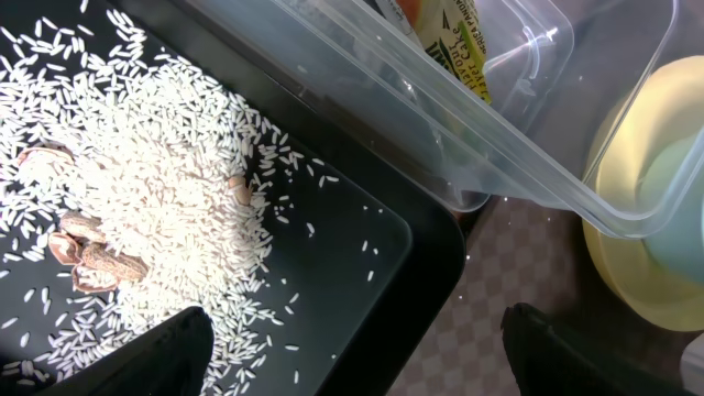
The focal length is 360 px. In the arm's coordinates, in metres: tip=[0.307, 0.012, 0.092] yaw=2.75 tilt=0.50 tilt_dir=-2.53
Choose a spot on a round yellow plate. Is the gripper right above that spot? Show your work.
Round yellow plate: at (666, 297)
Going straight down, the gripper lands at: (299, 254)
Gap right in the image ≈ 0.261 m
Gap up in the image ≈ -0.042 m
Image right, in the arm's axes = (cos(yaw), sin(yaw)) = (cos(2.75), sin(2.75)) = (-0.924, 0.382)
Image up, in the arm's axes = (-sin(yaw), cos(yaw)) = (-0.382, -0.924)
Move = gap right × image right + gap up × image up = 0.261 × (-0.924, 0.382) + (-0.042) × (-0.382, -0.924) = (-0.225, 0.139) m
Target = tip + move = (0.307, 0.012) + (-0.225, 0.139) = (0.082, 0.151) m
Distance to move = √((-0.225)² + 0.139²) = 0.264 m
Lined up (within 0.02 m)? 0.264 ≥ 0.02, so no
